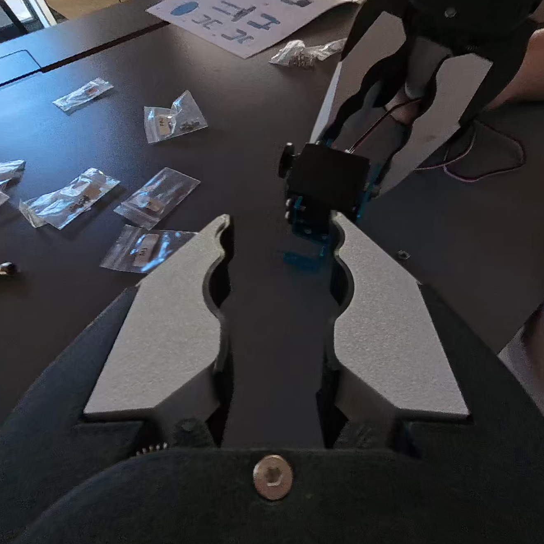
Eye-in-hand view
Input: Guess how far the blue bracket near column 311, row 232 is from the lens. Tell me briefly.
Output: Depth: 7.0 inches.
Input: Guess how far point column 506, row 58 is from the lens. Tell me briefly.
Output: Depth: 6.8 inches.
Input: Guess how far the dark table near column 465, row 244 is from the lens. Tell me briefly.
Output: Depth: 8.3 inches.
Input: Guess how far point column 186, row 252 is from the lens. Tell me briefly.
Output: Depth: 4.3 inches.
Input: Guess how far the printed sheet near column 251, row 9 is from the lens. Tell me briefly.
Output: Depth: 18.0 inches.
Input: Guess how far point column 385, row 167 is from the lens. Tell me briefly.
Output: Depth: 7.3 inches.
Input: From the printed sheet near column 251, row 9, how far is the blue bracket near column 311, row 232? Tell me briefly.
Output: About 18.1 inches apart.
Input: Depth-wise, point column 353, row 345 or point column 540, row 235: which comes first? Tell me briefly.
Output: Pretty sure it's point column 353, row 345.
